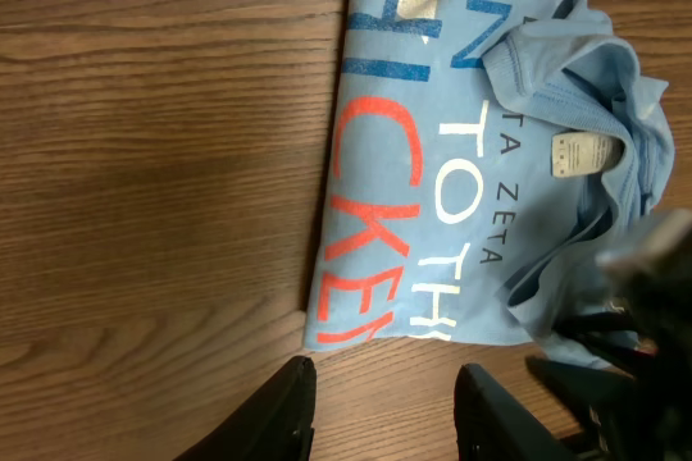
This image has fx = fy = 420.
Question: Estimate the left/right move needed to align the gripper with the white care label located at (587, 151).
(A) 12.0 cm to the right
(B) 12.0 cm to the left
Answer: A

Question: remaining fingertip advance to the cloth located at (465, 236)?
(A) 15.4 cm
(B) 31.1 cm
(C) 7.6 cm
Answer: A

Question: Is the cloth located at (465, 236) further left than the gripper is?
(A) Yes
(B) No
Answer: B

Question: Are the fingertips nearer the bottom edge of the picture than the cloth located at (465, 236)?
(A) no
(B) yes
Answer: B

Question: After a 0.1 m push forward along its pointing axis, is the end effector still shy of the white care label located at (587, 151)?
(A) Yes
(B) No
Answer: A

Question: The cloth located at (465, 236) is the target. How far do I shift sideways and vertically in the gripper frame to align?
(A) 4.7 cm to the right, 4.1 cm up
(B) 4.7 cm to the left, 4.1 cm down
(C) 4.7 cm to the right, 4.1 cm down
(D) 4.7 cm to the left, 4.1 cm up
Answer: C

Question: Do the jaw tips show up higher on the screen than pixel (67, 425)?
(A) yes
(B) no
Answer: A

